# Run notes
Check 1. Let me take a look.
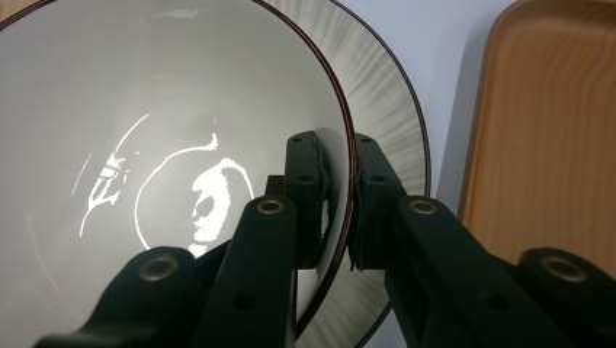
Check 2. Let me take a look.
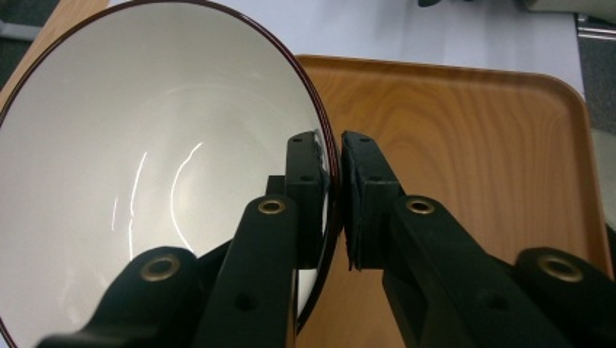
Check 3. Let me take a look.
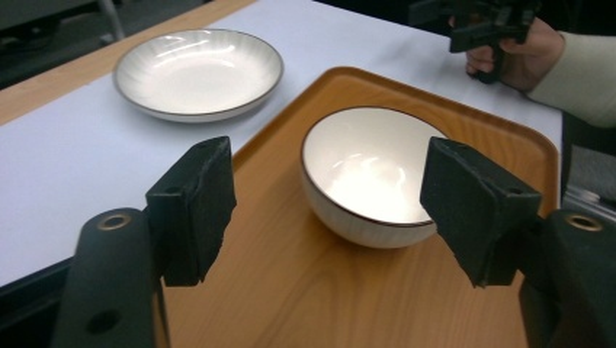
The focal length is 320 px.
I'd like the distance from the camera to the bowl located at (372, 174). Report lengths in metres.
About 0.268 meters.

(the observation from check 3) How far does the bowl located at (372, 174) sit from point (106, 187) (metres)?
I get 0.227 meters.

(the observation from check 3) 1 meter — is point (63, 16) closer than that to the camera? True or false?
false

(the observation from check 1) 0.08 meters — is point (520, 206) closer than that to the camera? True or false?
false

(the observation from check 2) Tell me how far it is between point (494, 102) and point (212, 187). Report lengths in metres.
They're about 0.249 meters apart.

